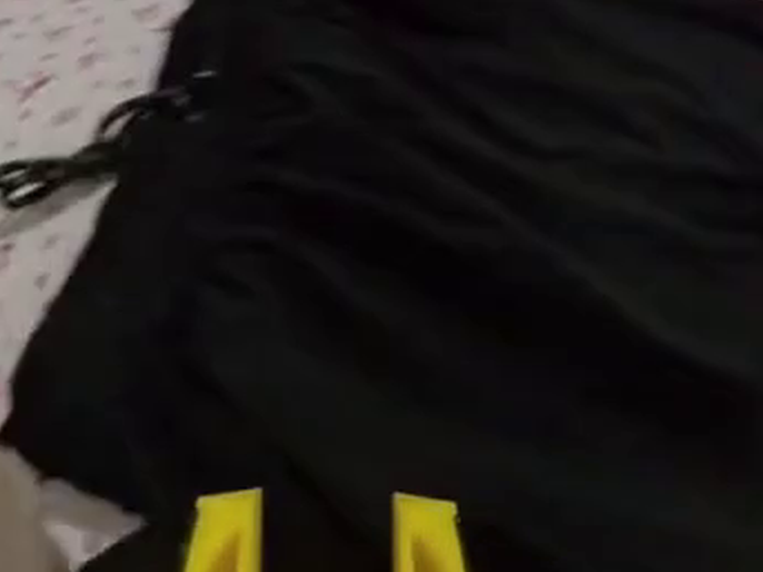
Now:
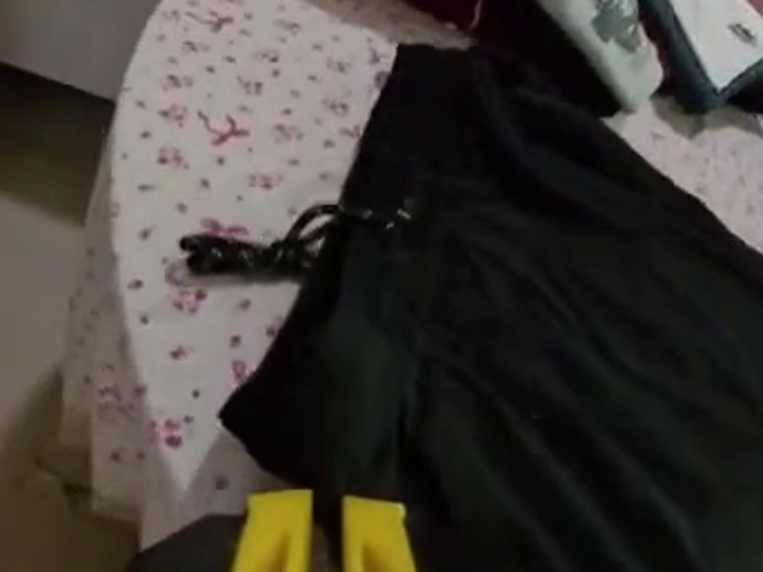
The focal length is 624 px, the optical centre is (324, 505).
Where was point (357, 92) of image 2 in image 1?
out of view
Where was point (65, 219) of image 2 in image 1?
hidden
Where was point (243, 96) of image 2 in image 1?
[49, 45]
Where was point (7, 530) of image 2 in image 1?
hidden
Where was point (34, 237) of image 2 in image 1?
hidden
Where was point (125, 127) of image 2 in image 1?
out of view
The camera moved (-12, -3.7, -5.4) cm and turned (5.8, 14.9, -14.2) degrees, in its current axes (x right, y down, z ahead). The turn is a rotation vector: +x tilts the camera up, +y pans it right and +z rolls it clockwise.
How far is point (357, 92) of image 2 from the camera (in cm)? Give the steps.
Match in image 1: out of view, so can't triangulate
Depth ~ 36.3 cm
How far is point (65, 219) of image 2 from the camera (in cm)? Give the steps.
Match in image 1: hidden, so can't triangulate
Depth ~ 111.4 cm
